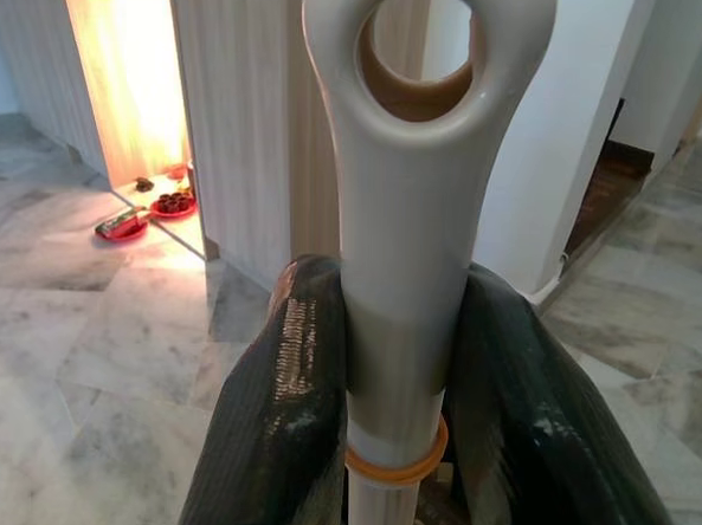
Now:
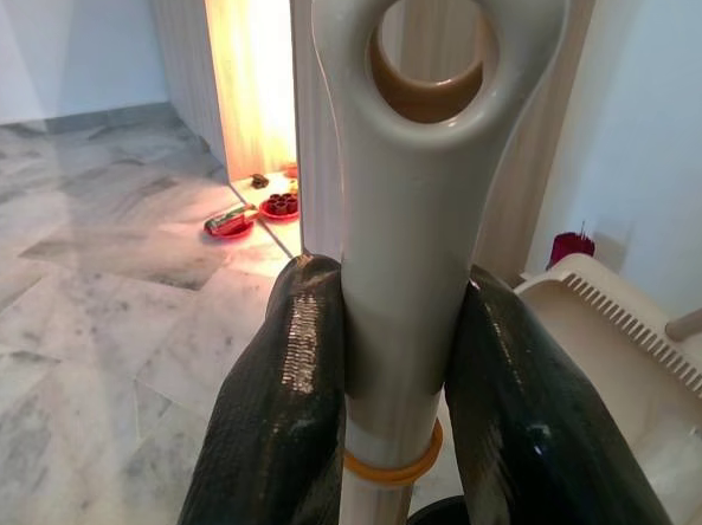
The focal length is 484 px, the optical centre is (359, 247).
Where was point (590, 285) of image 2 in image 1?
hidden
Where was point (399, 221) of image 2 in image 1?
moved
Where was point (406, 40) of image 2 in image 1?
[291, 41]
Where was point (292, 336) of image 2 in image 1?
on the gripper
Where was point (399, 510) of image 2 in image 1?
on the gripper
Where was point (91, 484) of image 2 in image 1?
[34, 475]
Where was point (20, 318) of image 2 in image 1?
out of view
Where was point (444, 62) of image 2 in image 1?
hidden
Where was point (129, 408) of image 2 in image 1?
[57, 403]
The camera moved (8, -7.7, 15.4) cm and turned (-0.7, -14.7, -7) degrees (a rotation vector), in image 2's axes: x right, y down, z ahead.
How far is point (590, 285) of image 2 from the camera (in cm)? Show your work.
Match in image 1: hidden, so can't triangulate
Estimated depth ≈ 46.6 cm
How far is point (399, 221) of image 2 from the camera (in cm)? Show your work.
Match in image 1: it moved, so can't triangulate
Estimated depth ≈ 6.7 cm
